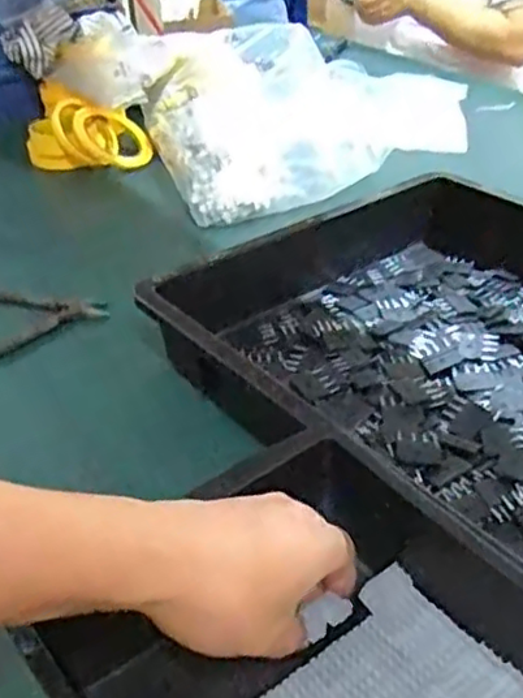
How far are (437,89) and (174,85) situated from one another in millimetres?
400

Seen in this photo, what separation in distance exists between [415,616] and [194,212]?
560 mm

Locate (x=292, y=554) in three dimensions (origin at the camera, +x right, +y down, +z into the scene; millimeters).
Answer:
(14, 91, 334)

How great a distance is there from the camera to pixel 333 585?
404 millimetres

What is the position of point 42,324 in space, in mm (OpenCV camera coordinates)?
(-195, -21, 684)

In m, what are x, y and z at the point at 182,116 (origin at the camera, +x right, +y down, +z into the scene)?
(-0.104, -0.310, 1.026)

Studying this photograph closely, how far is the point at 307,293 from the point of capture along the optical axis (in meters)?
0.711

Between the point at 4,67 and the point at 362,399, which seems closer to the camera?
the point at 362,399

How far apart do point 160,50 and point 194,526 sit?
84.7 centimetres

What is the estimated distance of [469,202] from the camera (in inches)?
29.60

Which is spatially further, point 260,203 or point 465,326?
point 260,203

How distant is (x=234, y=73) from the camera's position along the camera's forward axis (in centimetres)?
108.3

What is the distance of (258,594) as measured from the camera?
32.2 centimetres

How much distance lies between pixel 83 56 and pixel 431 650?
2.961ft

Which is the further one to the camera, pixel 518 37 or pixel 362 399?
pixel 518 37

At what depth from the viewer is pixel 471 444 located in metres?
0.523

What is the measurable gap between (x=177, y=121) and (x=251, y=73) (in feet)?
0.484

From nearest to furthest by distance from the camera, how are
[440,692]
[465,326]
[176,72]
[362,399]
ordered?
[440,692], [362,399], [465,326], [176,72]

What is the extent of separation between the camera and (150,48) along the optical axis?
3.320 feet

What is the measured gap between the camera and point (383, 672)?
36.9 cm

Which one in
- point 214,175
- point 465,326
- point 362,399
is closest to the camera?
point 362,399

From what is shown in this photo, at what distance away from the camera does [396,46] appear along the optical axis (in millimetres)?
1569

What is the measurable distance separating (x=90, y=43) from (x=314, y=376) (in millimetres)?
650
